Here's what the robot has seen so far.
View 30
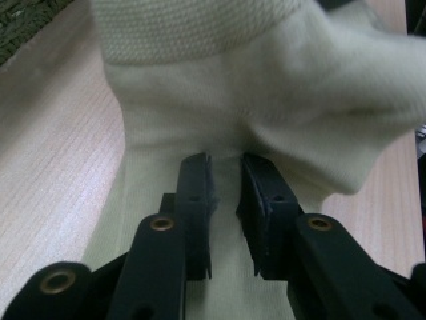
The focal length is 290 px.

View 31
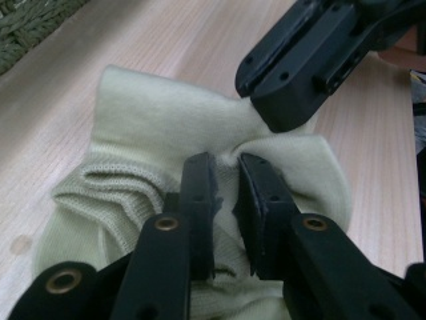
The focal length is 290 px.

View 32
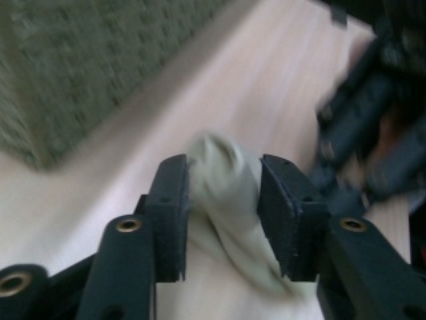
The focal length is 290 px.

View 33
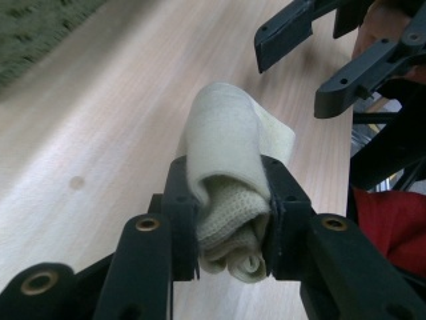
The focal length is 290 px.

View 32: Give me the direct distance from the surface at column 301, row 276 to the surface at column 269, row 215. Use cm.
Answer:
2.1 cm
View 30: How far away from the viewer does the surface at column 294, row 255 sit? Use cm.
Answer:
6.9 cm
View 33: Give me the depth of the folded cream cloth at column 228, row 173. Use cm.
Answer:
8.0 cm
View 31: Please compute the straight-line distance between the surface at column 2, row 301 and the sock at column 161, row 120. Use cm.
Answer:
7.3 cm
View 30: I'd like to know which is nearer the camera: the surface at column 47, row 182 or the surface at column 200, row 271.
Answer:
the surface at column 200, row 271
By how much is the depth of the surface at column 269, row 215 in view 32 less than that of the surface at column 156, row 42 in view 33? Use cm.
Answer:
8.7 cm
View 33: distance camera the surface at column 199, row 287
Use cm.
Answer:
13.0 cm
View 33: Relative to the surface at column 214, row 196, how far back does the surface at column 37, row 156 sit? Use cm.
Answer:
3.8 cm
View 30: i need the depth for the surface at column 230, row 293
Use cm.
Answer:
9.0 cm
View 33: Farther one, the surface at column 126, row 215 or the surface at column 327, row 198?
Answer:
the surface at column 327, row 198
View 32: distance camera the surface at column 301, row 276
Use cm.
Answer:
8.0 cm
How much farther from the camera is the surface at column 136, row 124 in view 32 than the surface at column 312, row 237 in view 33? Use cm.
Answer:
10.7 cm
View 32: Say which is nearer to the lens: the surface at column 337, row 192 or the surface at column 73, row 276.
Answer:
the surface at column 73, row 276
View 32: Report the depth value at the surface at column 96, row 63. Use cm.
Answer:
13.5 cm
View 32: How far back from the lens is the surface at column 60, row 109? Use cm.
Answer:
12.6 cm
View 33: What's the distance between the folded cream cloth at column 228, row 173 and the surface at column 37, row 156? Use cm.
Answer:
9.1 cm
